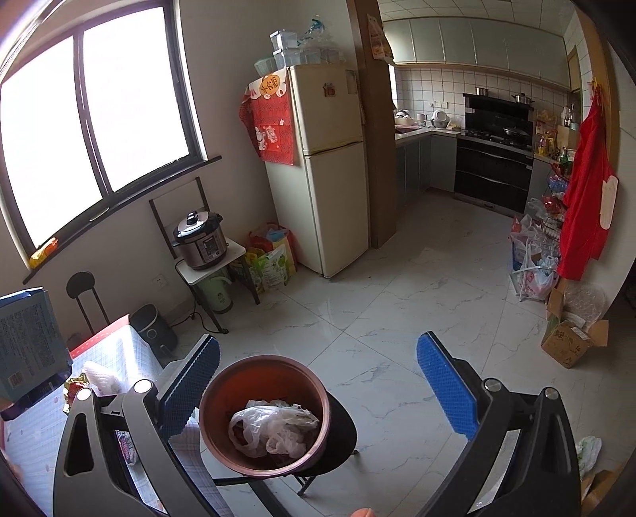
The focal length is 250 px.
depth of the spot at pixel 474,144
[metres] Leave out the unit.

1.994

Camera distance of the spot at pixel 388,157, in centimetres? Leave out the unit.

161.0

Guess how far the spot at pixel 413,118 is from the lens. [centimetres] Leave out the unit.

264.1

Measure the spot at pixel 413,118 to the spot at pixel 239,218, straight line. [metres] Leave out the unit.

2.616

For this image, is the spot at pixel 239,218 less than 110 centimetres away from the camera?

No.

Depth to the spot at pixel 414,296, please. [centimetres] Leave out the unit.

147.5

